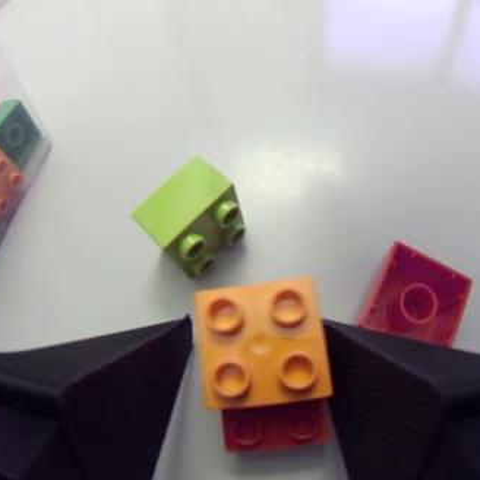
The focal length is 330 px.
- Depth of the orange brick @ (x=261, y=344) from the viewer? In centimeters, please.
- The camera is 7.7cm from the orange brick @ (x=261, y=344).
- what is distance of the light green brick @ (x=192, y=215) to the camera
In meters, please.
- Its depth is about 0.104m.
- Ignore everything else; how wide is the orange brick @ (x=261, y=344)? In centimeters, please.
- Close to 3.1cm.
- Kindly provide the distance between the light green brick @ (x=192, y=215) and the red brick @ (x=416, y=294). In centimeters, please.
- 7.7cm
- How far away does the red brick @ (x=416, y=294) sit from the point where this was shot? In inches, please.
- Estimated at 3.8in.
